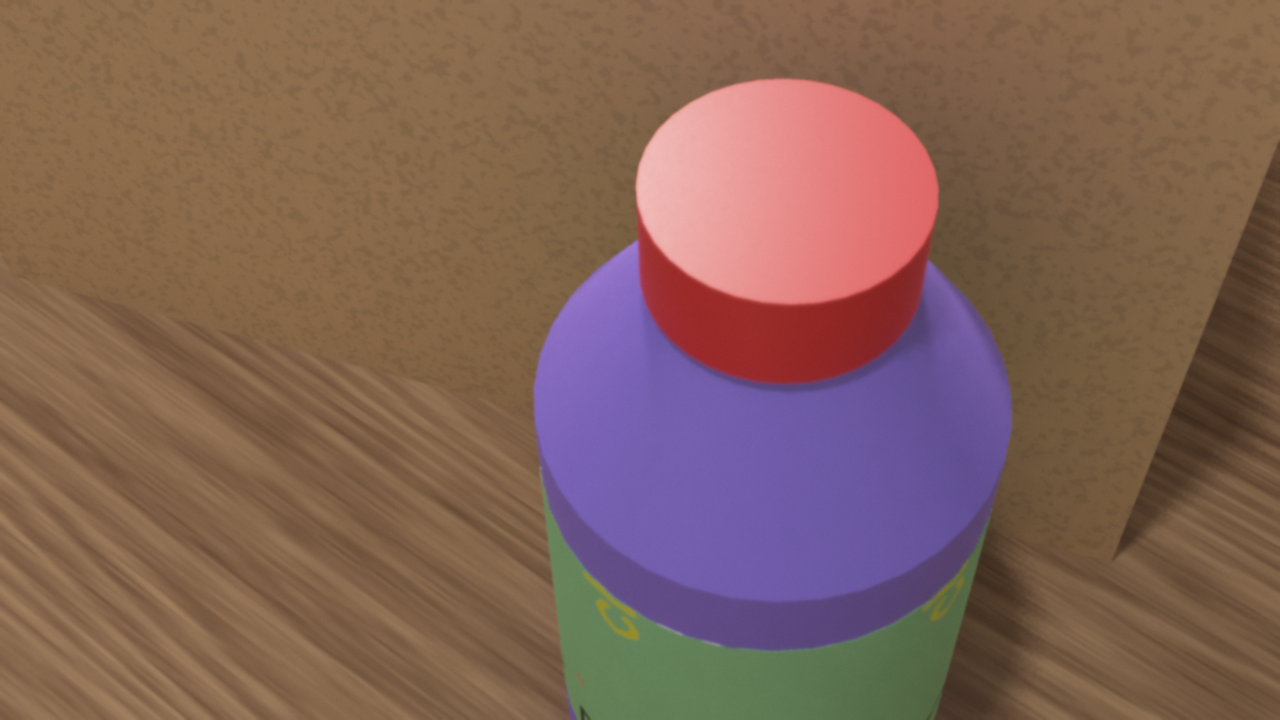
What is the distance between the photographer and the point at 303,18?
0.780ft

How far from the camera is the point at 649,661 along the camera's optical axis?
206 mm

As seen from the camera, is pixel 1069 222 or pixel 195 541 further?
pixel 195 541

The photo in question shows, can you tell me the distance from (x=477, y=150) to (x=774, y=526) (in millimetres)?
89

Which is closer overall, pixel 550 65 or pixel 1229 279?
pixel 550 65

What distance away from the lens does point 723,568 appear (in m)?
0.18

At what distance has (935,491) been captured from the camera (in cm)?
18.7

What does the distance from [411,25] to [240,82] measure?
0.115 feet

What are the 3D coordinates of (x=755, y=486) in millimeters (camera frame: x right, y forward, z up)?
(12, 181, -13)

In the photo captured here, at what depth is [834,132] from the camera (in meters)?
0.18

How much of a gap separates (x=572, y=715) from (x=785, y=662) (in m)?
0.07

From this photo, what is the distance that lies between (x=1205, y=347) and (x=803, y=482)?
0.15 meters

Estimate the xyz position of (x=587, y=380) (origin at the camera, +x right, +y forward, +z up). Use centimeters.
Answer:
(-0.6, 19.2, -0.2)

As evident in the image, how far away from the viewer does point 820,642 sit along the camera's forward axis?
194 mm

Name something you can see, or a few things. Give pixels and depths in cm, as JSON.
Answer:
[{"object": "bottle", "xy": [769, 426], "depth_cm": 17.9}]

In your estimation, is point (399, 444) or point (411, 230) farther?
point (399, 444)

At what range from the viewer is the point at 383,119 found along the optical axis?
249 millimetres

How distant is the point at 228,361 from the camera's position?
12.05 inches
